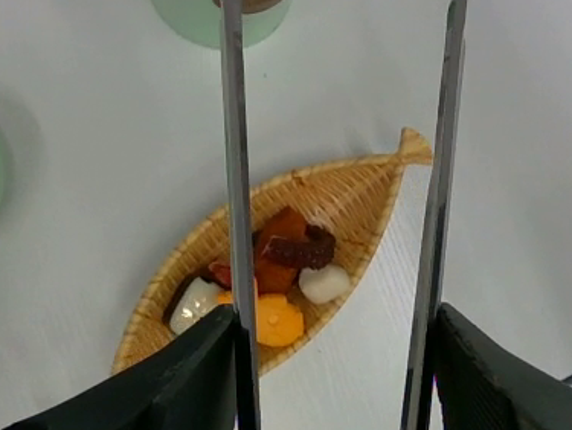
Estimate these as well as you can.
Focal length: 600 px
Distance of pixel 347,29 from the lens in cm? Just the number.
46.0
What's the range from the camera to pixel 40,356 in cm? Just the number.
40.4
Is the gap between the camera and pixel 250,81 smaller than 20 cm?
no
